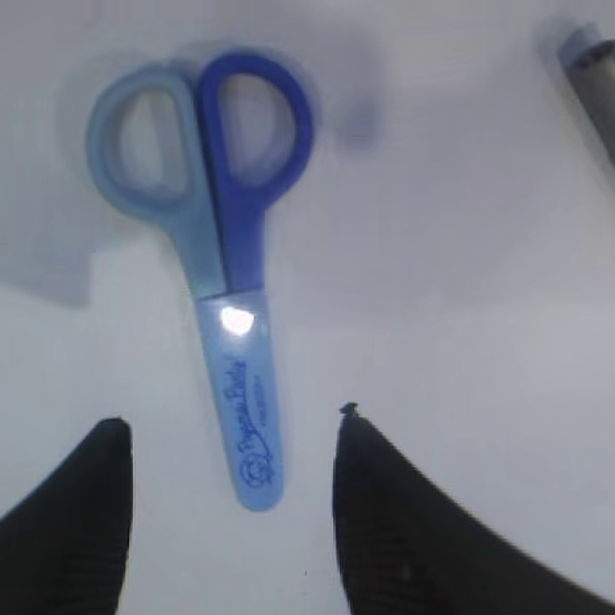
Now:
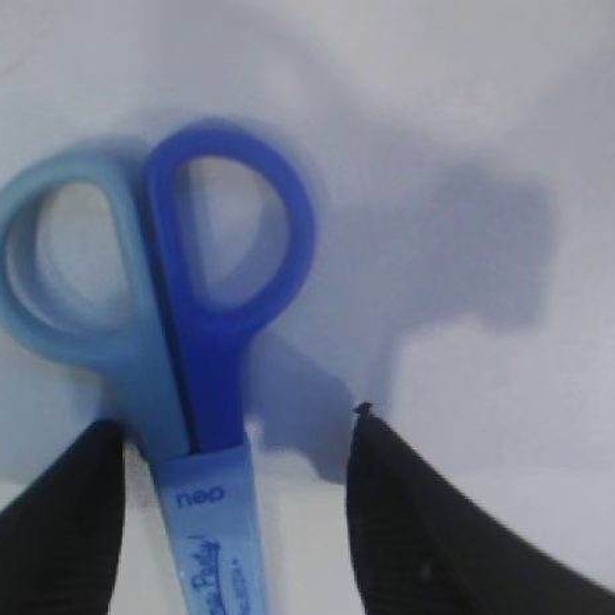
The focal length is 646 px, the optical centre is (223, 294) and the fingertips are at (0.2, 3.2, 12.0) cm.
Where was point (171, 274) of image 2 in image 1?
[216, 157]
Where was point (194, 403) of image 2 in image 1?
[228, 254]
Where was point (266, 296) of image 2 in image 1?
[278, 181]
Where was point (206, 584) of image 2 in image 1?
[235, 395]
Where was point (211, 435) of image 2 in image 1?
[240, 278]
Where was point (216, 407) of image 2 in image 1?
[244, 258]
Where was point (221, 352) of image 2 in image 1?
[247, 218]
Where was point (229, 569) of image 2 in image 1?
[253, 383]
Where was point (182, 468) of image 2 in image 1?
[219, 303]
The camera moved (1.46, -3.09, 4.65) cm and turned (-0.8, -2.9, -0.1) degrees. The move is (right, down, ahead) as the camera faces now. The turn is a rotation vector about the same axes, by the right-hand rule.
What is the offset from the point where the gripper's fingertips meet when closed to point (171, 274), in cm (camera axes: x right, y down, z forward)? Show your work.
In image 1: (216, 157)
Lens distortion: small
Corrected for the turn = (216, 157) rotated by (0.8, 2.9, 0.1) degrees = (249, 147)
Shift in y = 147 - 274 = -127 px
Pixels from centre = 147 - 294 = -147 px
Depth = (focal length * move down - pixels from centre * move ahead) / shift = (646 * (-3.09) - (-147) * 4.65) / (-127) = (-1996.14 - (-683.55)) / (-127) = -1312.59 / (-127) = 10.3 cm
Right of the camera = (x - centre x) * depth / focal length = (171 - 223) * 10.3 / 646 = -0.8 cm
Down from the camera = (y - centre y) * depth / focal length = (274 - 294) * 10.3 / 646 = -0.3 cm
From the fingertips = (right, down, depth) - fingertips = (-0.8, -0.3, 10.3) - (0.2, 3.2, 12.0) = (-1.0, -3.5, -1.7) cm
Between the fingers? no
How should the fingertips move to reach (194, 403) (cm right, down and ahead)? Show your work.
In image 1: (228, 254)
Lens distortion: small
Corrected for the turn = (228, 254) rotated by (0.8, 2.9, 0.1) degrees = (261, 245)
Shift in y = 245 - 403 = -158 px
Pixels from centre = 245 - 294 = -49 px
Depth = (focal length * move down - pixels from centre * move ahead) / shift = (646 * (-3.09) - (-49) * 4.65) / (-158) = (-1996.14 - (-227.85)) / (-158) = -1768.29 / (-158) = 11.2 cm
Right of the camera = (x - centre x) * depth / focal length = (194 - 223) * 11.2 / 646 = -0.5 cm
Down from the camera = (y - centre y) * depth / focal length = (403 - 294) * 11.2 / 646 = 1.9 cm
From the fingertips = (right, down, depth) - fingertips = (-0.5, 1.9, 11.2) - (0.2, 3.2, 12.0) = (-0.7, -1.3, -0.8) cm
Between the fingers? maybe
